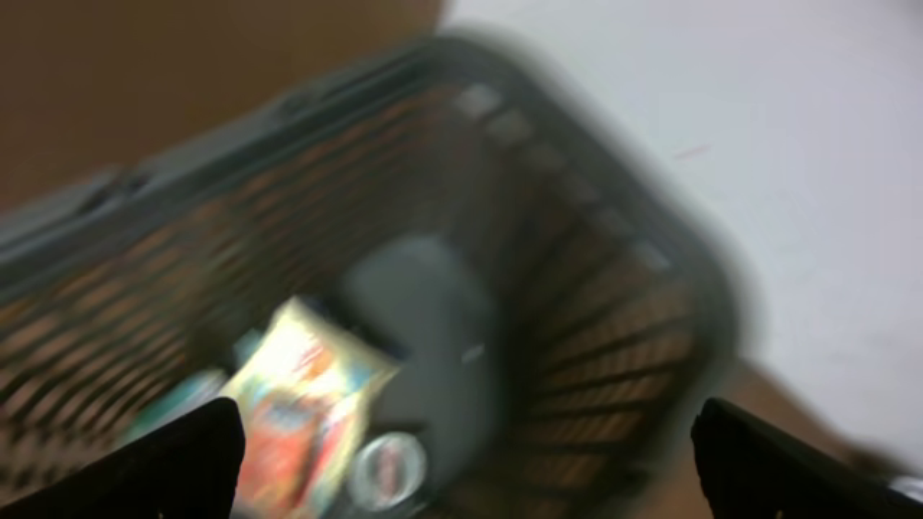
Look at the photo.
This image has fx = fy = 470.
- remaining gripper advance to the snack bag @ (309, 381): 9.8 in
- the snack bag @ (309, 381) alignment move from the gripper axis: left 5.4 in and down 8.0 in
